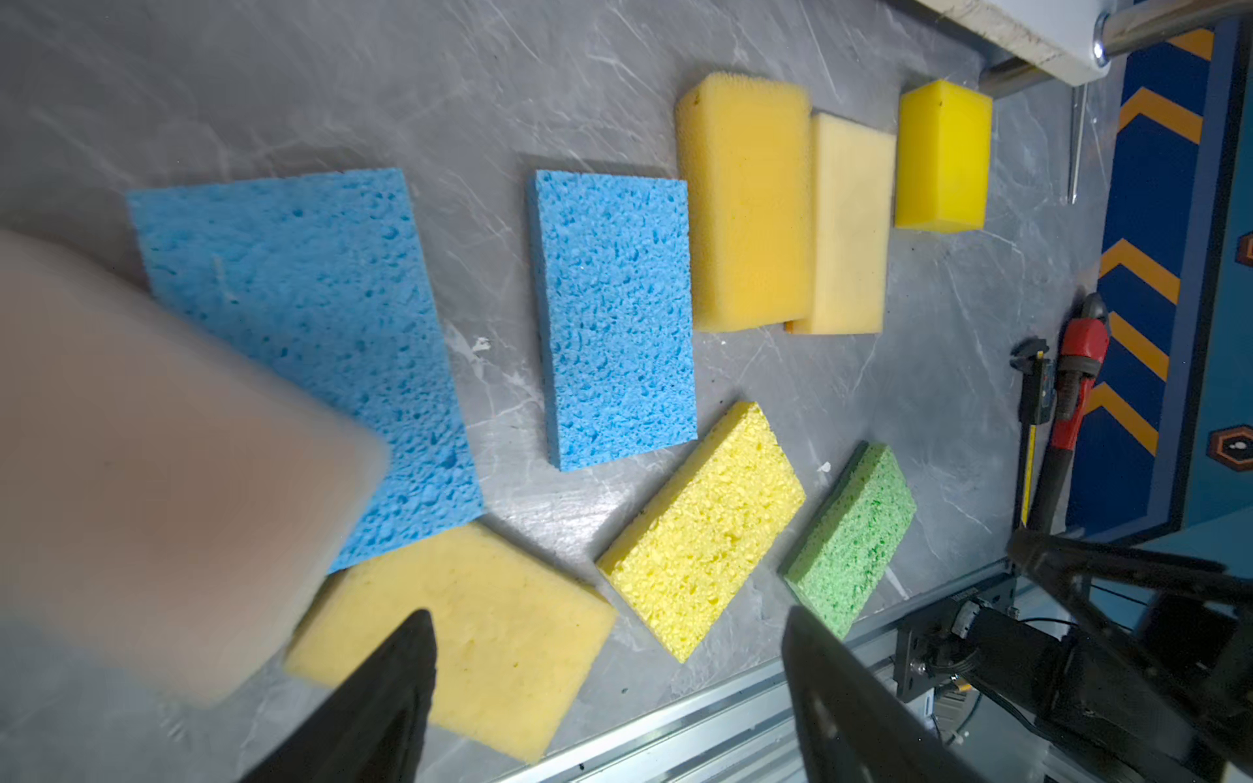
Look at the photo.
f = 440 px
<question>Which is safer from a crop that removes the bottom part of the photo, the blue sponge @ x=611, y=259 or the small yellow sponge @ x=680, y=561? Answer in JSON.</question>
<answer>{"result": "the blue sponge"}</answer>
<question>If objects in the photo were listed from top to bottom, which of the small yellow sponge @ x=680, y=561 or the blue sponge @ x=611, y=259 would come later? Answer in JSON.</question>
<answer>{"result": "the small yellow sponge"}</answer>
